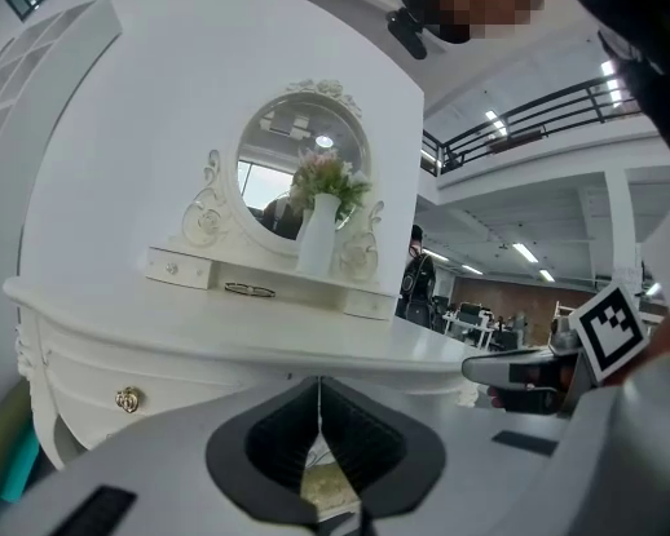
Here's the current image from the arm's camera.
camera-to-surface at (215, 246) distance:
514 mm
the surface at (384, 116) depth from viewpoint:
729 mm
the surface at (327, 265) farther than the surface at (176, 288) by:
200 mm
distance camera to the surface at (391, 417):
62 mm
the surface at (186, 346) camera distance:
162 mm
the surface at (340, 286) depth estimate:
528 mm
